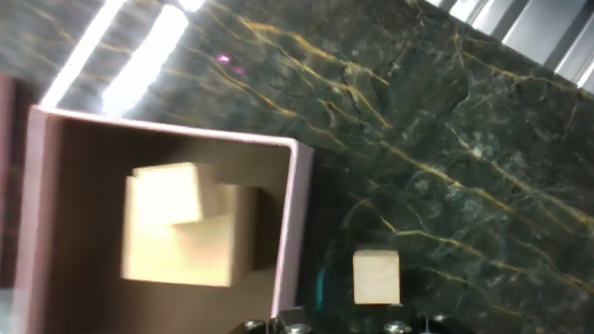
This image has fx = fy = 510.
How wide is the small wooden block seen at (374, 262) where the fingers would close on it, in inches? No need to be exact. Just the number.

1

